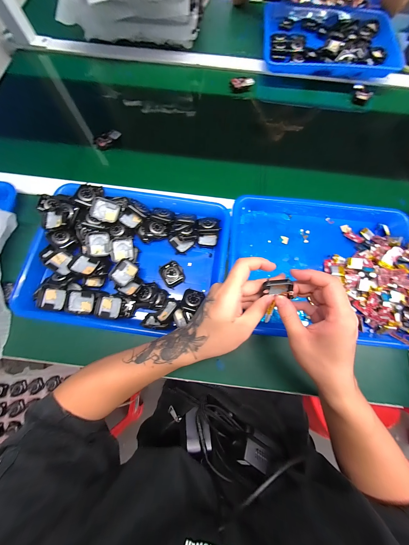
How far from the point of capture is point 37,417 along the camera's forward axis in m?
0.226

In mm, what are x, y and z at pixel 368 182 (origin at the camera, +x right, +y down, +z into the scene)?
(514, -284, 585)

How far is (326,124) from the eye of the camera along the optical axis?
3.886 feet

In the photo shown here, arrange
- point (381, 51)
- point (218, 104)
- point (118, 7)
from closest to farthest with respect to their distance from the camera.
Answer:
point (118, 7) → point (381, 51) → point (218, 104)

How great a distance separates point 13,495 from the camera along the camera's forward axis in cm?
17.6

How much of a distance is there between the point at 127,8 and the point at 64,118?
1.232 ft

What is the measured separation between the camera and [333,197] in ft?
2.328

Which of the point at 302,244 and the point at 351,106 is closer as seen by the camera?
the point at 302,244

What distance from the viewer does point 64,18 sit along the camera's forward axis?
0.439m

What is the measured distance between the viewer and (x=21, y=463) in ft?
0.658

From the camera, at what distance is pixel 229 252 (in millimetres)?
328

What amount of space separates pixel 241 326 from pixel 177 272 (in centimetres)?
15.8

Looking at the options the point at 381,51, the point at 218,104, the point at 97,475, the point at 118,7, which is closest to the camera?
the point at 97,475

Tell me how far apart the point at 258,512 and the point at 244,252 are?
35.6cm

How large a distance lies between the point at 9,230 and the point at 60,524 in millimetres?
399

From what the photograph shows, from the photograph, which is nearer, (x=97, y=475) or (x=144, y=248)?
(x=97, y=475)

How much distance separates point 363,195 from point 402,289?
0.444 meters

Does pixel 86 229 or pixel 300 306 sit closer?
pixel 300 306

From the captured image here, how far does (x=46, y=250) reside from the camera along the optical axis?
1.061 ft

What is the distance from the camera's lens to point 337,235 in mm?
361

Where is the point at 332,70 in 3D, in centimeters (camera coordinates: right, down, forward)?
(31.2, -49.2, 45.3)

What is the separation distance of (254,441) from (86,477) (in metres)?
0.243

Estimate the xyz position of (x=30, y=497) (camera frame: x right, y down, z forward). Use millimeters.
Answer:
(-165, 213, 176)
